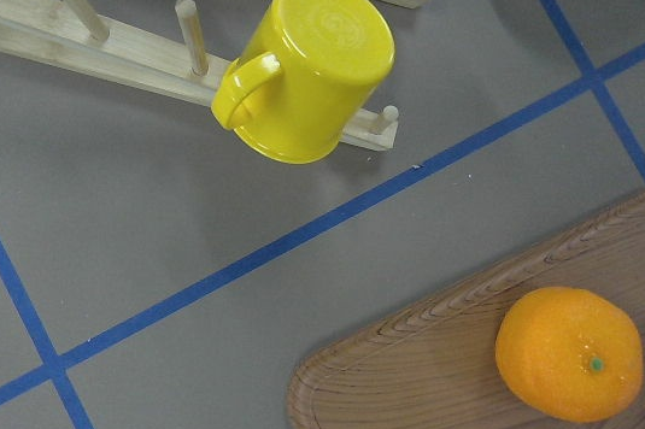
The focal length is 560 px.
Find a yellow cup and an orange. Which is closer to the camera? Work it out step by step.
Yellow cup: at (318, 52), depth ≈ 25.7 cm
Orange: at (568, 347), depth ≈ 29.5 cm
Compare the depths: 25.7 < 29.5
Closer: yellow cup
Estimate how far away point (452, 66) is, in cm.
37.5
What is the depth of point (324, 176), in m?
0.366
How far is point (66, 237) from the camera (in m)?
0.358
